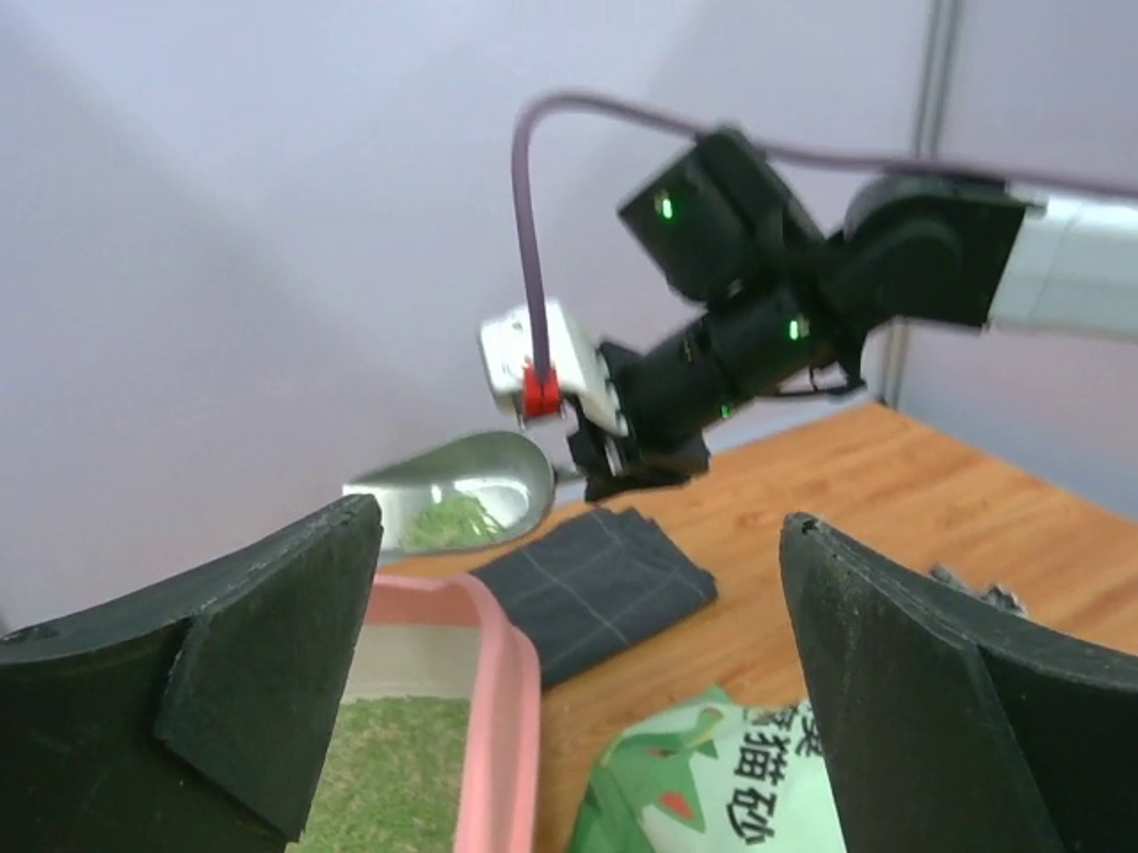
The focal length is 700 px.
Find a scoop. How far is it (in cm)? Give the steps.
Position in the image: (500, 470)
Opposite edges: (444, 445), (484, 548)
Size in pixels = √((484 − 444)² + (548 − 445)²) = 110 px
Physical size ≈ 7.4 cm
Distance from the camera = focal length × physical size / size in pixels = 700 × 7.4 / 110 = 47.1 cm
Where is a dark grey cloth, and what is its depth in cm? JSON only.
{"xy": [601, 581], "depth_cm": 72.1}
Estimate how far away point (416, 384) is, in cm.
77.6
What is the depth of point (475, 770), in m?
0.418
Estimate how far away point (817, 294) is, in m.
0.321
